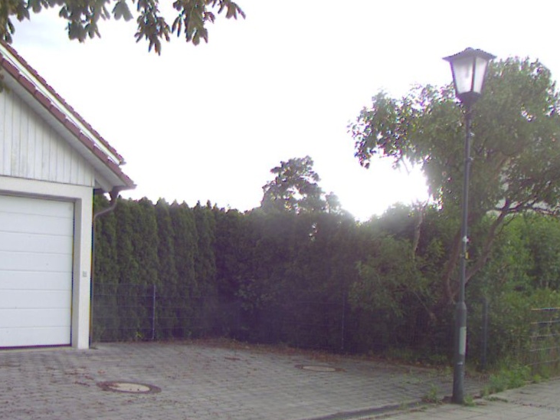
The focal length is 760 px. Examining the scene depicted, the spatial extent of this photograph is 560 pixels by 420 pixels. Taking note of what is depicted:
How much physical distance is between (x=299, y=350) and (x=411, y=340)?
6.98 ft

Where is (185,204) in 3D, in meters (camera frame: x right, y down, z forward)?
(-1.94, -0.13, 15.79)

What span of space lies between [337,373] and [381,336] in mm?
3206

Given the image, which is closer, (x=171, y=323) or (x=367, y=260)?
(x=367, y=260)

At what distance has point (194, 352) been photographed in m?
12.2

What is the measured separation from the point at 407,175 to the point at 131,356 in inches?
270

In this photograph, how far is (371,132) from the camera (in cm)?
1397

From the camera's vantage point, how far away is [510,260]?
15431mm

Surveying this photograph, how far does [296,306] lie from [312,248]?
1129 mm

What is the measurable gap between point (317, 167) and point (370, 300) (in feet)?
141

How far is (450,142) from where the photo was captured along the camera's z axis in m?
11.7

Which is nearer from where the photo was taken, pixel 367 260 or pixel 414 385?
pixel 414 385

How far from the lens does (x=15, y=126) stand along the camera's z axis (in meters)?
10.7

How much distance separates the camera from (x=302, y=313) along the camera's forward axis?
15.1 m

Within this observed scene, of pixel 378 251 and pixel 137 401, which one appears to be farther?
pixel 378 251

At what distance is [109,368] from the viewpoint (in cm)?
973

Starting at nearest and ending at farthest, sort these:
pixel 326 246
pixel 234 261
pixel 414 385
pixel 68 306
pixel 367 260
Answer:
pixel 414 385 → pixel 68 306 → pixel 367 260 → pixel 326 246 → pixel 234 261

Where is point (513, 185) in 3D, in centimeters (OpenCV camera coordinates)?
(311, -29, 1150)

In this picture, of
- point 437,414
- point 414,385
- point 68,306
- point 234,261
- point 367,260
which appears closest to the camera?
point 437,414

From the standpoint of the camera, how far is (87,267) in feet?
38.1

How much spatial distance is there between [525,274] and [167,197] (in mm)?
7065

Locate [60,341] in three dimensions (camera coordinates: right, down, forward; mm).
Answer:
(-3364, 1933, 11307)

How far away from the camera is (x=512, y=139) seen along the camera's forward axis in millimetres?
11774
